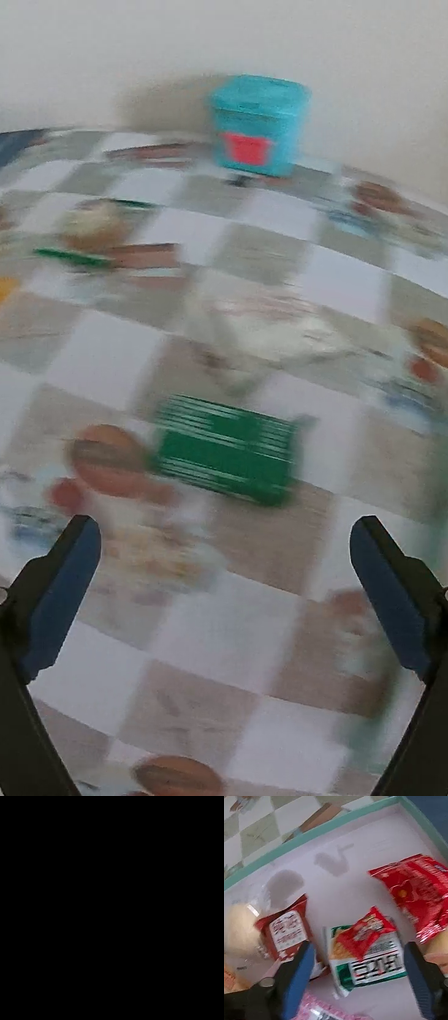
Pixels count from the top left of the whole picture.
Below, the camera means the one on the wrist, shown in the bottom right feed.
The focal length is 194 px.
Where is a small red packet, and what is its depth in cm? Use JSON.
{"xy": [369, 930], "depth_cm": 15.1}
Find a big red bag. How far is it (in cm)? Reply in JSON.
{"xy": [420, 892], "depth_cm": 15.9}
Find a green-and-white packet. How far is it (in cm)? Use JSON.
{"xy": [369, 965], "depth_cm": 15.1}
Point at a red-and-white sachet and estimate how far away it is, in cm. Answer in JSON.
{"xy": [285, 930], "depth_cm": 17.0}
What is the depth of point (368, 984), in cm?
14.7
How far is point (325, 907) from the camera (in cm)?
20.0
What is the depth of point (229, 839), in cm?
25.6
